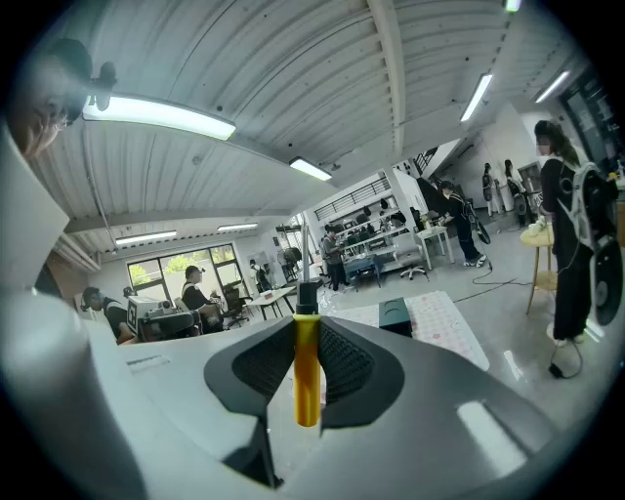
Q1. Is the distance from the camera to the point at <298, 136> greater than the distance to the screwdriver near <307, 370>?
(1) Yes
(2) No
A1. 1

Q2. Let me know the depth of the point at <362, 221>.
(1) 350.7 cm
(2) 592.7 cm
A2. 1

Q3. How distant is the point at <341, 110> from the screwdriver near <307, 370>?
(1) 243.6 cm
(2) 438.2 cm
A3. 1

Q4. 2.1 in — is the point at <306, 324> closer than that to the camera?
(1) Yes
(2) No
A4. 2

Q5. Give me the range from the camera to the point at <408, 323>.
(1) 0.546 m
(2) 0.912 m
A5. 1

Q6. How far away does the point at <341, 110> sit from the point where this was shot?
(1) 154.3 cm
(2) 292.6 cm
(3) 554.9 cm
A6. 1

